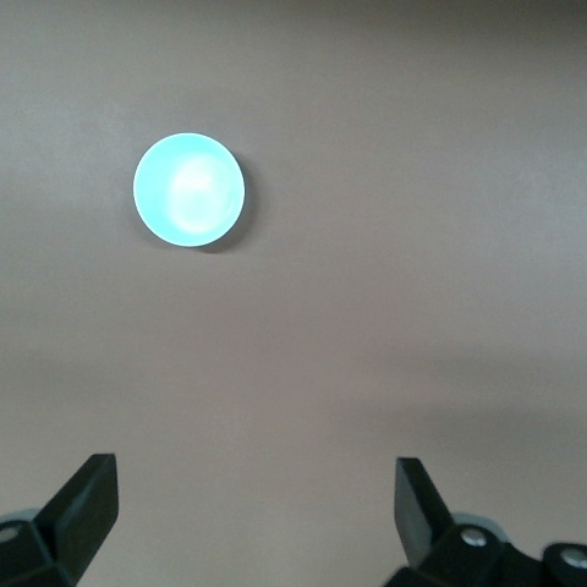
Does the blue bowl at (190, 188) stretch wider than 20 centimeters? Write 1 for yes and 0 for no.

0

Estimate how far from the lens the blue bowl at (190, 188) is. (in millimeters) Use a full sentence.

The distance between the lens and the blue bowl at (190, 188) is 543 millimeters.

